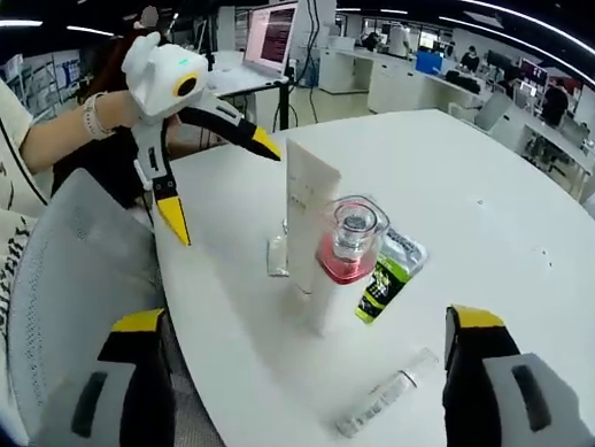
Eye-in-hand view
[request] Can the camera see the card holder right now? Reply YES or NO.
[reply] NO
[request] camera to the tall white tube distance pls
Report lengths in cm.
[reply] About 18.0 centimeters
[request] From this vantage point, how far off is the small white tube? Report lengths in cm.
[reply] About 32.7 centimeters
